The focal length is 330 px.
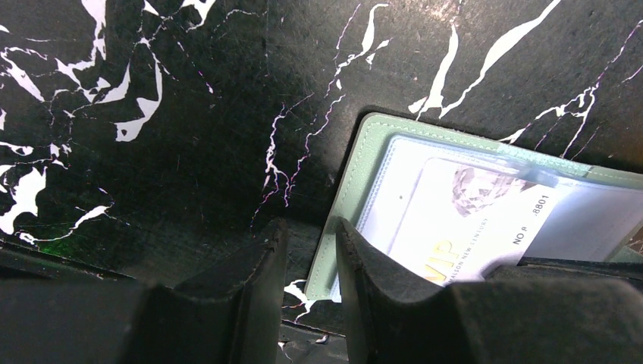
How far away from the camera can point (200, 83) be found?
11.3 cm

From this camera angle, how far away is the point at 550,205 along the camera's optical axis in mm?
130

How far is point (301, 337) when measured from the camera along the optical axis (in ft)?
0.664

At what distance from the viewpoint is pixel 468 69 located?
0.120 m

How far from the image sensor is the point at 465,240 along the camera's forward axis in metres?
0.141

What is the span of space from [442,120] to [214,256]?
11.9 cm

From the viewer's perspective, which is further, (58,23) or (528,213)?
(528,213)

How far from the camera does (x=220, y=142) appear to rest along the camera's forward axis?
12.6cm

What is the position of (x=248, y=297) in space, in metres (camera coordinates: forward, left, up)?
(0.068, 0.014, -0.023)

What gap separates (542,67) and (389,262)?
0.097m

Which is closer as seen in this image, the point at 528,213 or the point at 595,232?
the point at 528,213

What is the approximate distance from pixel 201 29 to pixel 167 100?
0.028m

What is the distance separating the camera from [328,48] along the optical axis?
112mm

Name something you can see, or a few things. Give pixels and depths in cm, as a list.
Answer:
- whitish credit card (470,224): 13.8 cm

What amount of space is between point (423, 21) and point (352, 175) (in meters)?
0.062

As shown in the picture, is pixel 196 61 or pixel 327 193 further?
pixel 327 193

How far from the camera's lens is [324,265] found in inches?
6.51

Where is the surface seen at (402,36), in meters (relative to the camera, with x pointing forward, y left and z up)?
(0.112, -0.030, 0.051)
